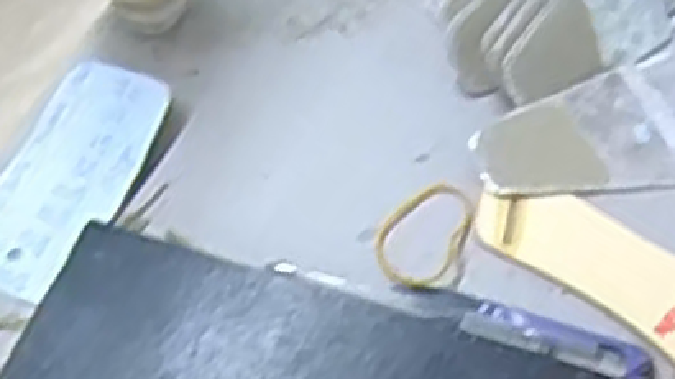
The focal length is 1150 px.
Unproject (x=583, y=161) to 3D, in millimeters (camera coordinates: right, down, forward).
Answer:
(99, -11, 459)

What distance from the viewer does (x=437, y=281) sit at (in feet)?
1.44

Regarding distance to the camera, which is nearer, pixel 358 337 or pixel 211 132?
pixel 358 337

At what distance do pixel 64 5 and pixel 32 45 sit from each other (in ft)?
0.07

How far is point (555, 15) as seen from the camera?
470 mm

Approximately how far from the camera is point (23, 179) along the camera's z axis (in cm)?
47.7

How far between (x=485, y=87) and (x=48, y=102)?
0.18 meters

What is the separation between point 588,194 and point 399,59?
10.2 cm

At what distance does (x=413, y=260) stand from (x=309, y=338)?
60 millimetres

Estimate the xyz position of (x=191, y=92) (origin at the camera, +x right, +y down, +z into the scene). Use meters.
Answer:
(-0.061, -0.041, 0.493)

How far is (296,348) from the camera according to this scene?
0.41 meters

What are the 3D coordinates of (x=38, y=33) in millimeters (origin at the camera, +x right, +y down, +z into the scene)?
(-129, -67, 511)

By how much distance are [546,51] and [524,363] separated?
0.461 feet

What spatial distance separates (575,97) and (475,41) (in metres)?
0.05

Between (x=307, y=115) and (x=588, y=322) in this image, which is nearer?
(x=588, y=322)

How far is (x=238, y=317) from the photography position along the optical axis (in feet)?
1.36

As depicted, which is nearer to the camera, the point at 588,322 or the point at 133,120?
the point at 588,322

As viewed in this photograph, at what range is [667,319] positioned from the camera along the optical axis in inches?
16.67

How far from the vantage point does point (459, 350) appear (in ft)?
1.32

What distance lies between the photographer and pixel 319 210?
0.46 m

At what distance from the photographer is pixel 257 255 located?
0.45 metres
